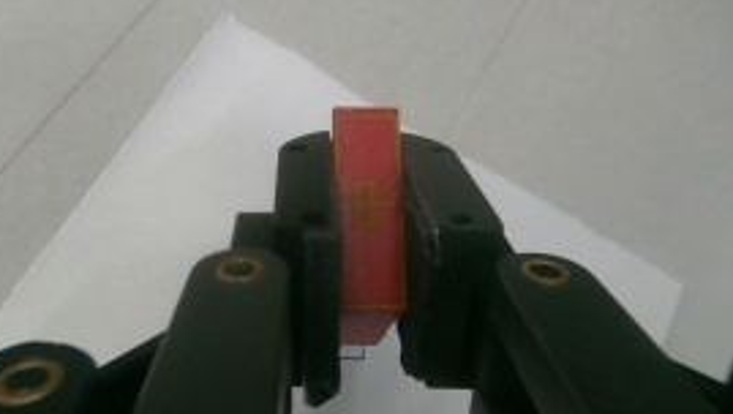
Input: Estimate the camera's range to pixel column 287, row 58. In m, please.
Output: 0.167
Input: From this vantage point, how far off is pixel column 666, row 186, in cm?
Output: 17.4
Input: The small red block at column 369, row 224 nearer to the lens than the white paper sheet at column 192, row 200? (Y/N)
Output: Y
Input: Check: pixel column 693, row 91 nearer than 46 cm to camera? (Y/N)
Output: Y
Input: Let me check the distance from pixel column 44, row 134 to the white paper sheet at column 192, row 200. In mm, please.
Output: 42
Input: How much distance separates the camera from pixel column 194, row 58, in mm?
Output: 162
